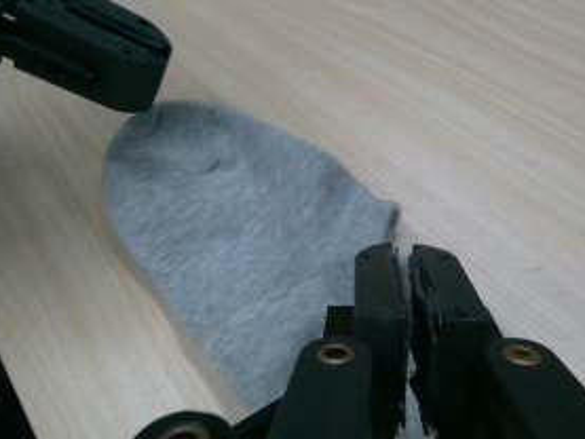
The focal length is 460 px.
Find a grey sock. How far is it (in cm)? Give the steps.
Location: (246, 218)
Edge pixels: (169, 303), (297, 137)
Size in pixels = sqrt((297 - 169)**2 + (303 - 137)**2) = 210 px
Physical size ~ 8.2 cm
Distance = focal length * physical size / size in pixels = 460 * 8.2 / 210 = 18.0 cm
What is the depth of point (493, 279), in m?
0.164
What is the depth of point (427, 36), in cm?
23.4
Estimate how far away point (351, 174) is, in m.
0.194
